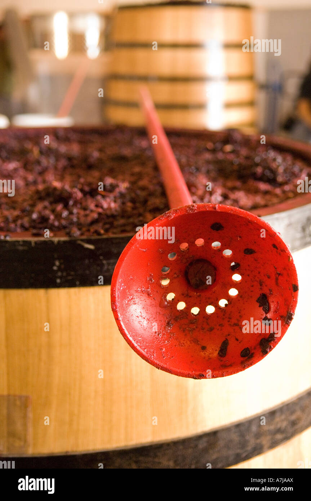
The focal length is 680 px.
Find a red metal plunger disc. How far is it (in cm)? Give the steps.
Pixel: (201, 301)
Edge pixels: (114, 315), (294, 267)
Apparent size = √((294 - 114)² + (315 - 267)²) = 186 px
Actual size ≈ 28.1 cm
Distance = focal length · actual size / apparent size = 680 · 28.1 / 186 = 102.7 cm
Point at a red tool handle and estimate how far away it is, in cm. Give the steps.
Pixel: (164, 155)
Edge pixels: (141, 87), (182, 205)
Apparent size = √((182 - 141)² + (205 - 87)²) = 125 px
Actual size ≈ 23.1 cm
Distance = focal length · actual size / apparent size = 680 · 23.1 / 125 = 125.7 cm
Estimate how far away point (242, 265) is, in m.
1.034
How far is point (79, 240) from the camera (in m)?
1.103
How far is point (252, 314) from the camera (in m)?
1.031
